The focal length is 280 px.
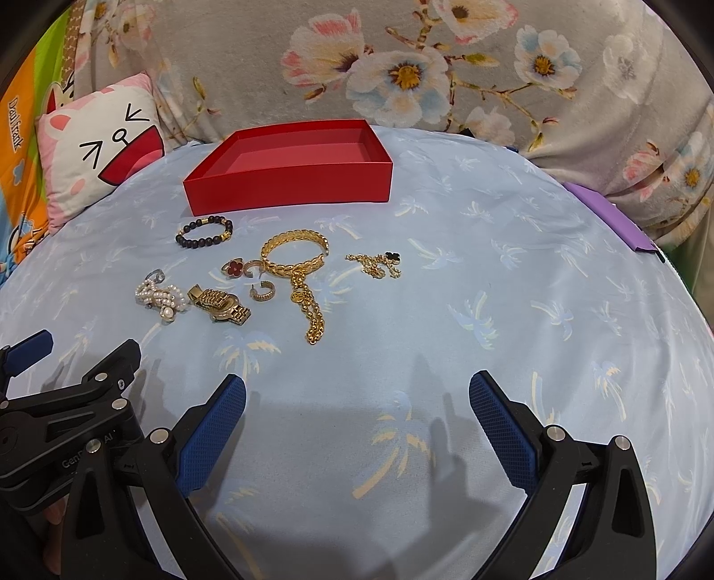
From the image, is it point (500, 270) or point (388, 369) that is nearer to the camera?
point (388, 369)

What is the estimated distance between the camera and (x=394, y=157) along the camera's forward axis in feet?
1.320

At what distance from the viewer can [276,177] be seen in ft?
0.873

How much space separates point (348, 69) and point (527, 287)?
54.1 cm

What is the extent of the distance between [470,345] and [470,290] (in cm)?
5.4

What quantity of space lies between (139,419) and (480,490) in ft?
0.633

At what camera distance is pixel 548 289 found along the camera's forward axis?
209 millimetres

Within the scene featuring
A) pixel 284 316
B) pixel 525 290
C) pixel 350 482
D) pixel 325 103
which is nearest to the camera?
pixel 350 482

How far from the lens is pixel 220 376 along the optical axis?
0.143 m

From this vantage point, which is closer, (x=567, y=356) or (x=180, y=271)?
(x=567, y=356)

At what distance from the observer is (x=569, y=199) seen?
409 millimetres

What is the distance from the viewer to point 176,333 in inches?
6.39

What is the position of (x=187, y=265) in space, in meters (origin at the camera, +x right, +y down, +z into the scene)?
(-0.156, -0.031, 0.215)

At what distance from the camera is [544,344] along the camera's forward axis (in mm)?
167

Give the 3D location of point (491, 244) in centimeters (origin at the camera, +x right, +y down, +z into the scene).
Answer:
(13.6, -5.7, 25.7)

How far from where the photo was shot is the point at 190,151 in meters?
0.473

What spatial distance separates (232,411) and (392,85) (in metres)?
0.618
